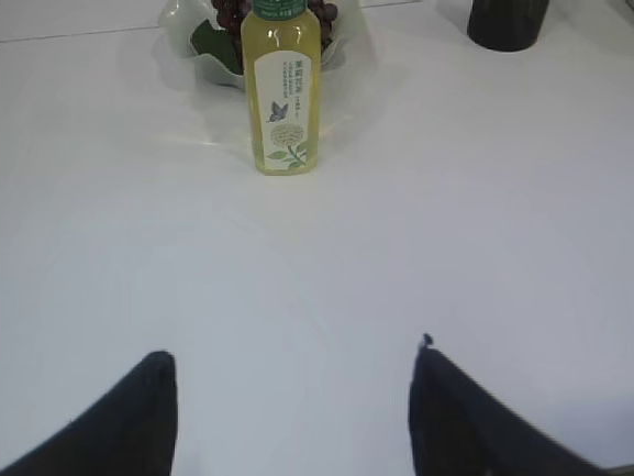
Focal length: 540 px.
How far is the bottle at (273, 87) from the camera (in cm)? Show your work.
Physical size ≈ 5.9 cm
Edge pixels: (246, 87), (319, 87)
Apparent size = 319 − 246 = 73 px
Depth = focal length × physical size / apparent size = 540 × 5.9 / 73 = 43.6 cm
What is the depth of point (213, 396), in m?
0.367
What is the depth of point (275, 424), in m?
0.354
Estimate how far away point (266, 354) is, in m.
0.385
